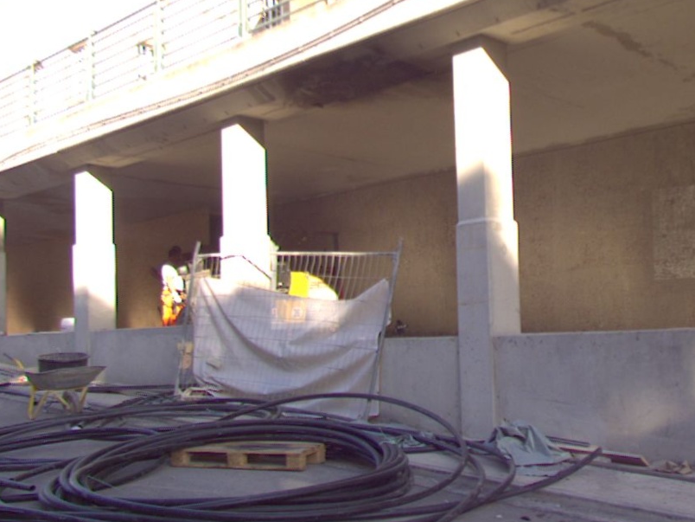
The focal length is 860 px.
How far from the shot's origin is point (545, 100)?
10733 millimetres

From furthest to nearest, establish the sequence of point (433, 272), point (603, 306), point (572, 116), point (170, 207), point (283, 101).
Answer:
point (170, 207)
point (433, 272)
point (603, 306)
point (572, 116)
point (283, 101)

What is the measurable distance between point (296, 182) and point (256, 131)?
190 inches

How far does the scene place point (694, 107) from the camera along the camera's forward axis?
10.8 metres

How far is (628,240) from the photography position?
477 inches

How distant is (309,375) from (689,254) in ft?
18.0

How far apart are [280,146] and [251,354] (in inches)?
154

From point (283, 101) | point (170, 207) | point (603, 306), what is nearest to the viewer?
point (283, 101)

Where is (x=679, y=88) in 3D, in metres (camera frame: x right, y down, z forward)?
(4.06, -2.07, 10.11)

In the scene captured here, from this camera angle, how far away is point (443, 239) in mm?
15050

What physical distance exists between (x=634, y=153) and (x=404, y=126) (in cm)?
334

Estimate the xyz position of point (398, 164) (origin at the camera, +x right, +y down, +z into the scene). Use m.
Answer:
(0.89, -1.58, 14.58)

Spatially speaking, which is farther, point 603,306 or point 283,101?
point 603,306

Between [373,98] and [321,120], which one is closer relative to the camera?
[373,98]

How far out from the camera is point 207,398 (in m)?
11.0

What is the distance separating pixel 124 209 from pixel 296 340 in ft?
34.1

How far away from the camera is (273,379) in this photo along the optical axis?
10.4 m

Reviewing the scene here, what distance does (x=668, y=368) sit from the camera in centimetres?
642

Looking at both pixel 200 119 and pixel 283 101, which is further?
pixel 200 119

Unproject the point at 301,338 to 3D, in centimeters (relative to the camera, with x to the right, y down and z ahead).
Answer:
(-49, 85, 1003)

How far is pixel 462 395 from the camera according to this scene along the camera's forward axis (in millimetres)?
8074

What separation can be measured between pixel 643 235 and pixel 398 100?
4.04 metres

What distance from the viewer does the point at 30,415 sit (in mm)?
10728
